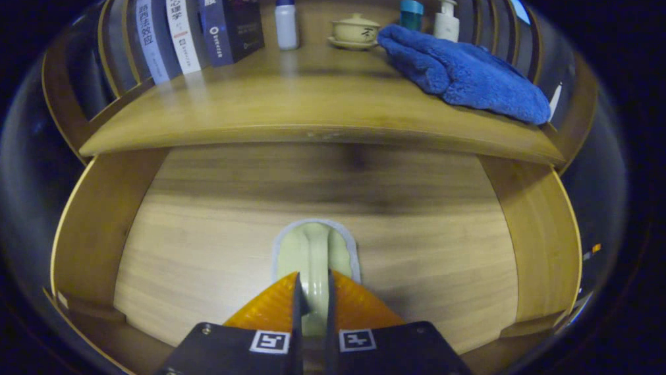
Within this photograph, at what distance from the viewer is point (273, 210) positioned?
0.226 metres

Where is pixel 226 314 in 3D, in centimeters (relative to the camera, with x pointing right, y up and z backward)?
(-9.6, -13.6, -14.8)

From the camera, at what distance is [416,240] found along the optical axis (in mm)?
208

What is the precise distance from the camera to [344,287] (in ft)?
0.386

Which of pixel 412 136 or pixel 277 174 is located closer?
pixel 412 136

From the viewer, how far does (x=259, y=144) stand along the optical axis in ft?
0.959

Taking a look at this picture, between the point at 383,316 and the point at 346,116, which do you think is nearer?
the point at 383,316

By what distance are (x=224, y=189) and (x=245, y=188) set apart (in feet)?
0.093

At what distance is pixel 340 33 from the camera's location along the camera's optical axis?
24.8cm

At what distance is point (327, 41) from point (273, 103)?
0.312 meters

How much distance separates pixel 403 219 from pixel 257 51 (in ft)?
1.232

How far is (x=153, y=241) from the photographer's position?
18.3 centimetres

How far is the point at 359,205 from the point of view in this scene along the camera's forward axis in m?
0.235

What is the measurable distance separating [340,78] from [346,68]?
0.147 ft

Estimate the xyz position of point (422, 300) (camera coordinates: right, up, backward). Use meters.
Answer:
(0.087, -0.120, -0.164)

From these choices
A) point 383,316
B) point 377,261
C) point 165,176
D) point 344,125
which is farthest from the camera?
point 165,176

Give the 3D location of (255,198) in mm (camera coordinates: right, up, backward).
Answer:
(-88, -14, -235)

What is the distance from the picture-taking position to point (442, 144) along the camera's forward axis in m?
0.138

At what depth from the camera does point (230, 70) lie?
0.213 m

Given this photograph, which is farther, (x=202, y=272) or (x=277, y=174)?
(x=277, y=174)

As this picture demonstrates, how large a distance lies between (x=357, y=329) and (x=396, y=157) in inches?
10.23

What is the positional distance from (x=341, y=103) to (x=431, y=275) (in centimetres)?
19.7

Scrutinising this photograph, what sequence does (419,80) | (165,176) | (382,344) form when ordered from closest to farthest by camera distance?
(382,344)
(419,80)
(165,176)
